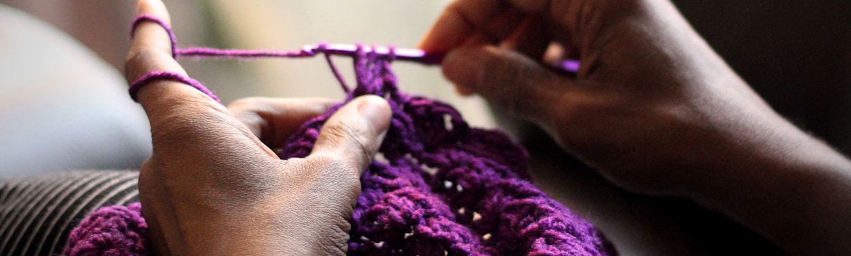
The distance between the lens and the metal crochet hook tip seen at x=377, y=50 is 33.1 cm.
